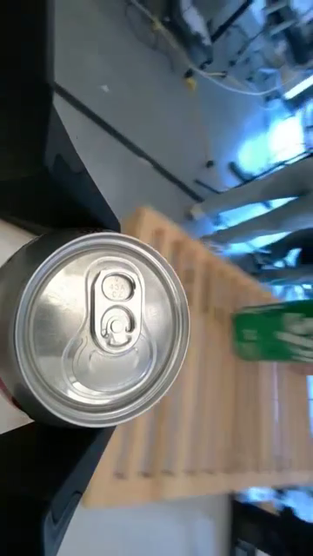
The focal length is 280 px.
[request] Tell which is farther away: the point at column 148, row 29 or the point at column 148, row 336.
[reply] The point at column 148, row 29 is further away.
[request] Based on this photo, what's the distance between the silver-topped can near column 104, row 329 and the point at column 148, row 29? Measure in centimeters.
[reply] Best guess: 287.5 cm.
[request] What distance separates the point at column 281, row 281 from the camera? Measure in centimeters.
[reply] Maybe 234.3 cm.
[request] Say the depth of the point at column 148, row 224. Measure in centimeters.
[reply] Maybe 27.5 cm.
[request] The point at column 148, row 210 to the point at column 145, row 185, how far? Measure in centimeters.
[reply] It comes to 158.1 cm.
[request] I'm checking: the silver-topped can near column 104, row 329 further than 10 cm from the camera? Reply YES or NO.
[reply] NO
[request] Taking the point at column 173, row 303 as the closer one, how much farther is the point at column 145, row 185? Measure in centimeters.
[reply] My estimate is 167.9 cm.
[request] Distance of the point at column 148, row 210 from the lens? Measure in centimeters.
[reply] Around 28.0 cm.
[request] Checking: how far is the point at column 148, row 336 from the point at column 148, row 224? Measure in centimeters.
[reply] That's roughly 20.3 cm.
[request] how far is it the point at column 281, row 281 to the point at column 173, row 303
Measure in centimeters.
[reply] My estimate is 249.0 cm.
